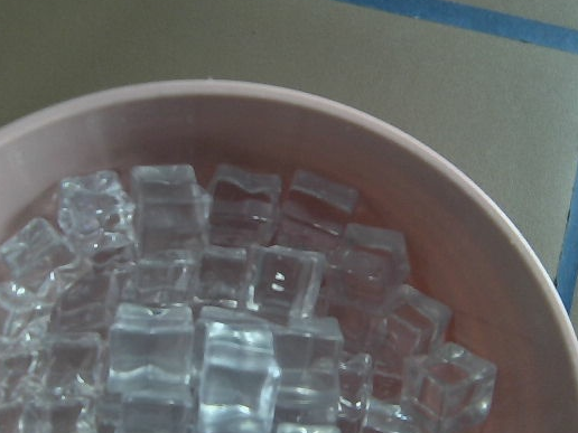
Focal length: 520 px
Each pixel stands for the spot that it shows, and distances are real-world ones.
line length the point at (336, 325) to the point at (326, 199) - 0.043 meters
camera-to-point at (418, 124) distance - 0.231 meters
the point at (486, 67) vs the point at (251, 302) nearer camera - The point at (251, 302)
